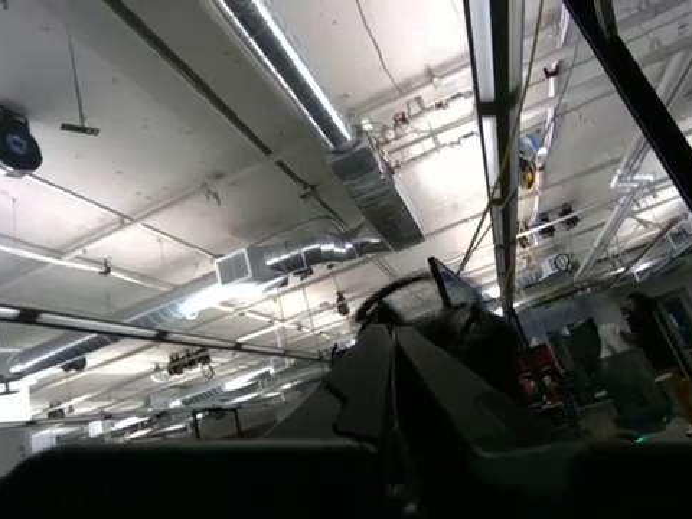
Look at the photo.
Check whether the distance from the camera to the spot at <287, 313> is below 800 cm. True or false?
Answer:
True
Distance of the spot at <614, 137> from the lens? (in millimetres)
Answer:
About 3774 mm
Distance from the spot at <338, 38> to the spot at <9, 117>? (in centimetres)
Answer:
About 153.2 cm
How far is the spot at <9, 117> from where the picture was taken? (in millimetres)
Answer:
About 2066 mm
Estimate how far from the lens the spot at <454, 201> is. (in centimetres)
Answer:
About 393.0 cm
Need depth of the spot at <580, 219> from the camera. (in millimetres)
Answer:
About 4853 mm
